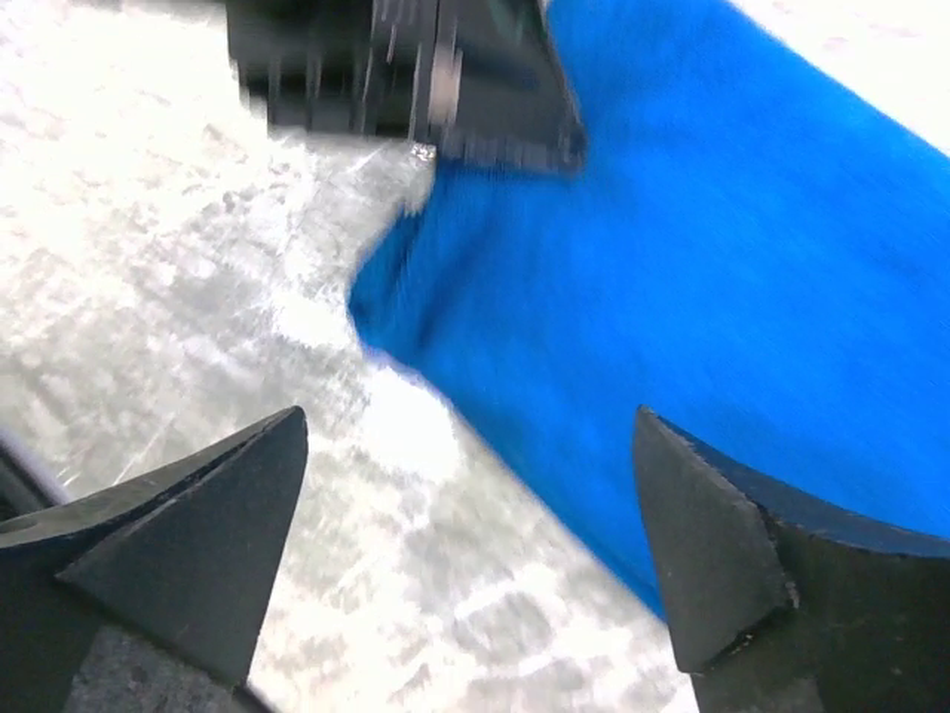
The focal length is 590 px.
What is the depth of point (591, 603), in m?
0.210
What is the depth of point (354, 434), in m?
0.230
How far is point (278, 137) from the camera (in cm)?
24.1
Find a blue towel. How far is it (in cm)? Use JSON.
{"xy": [736, 274], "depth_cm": 20.0}
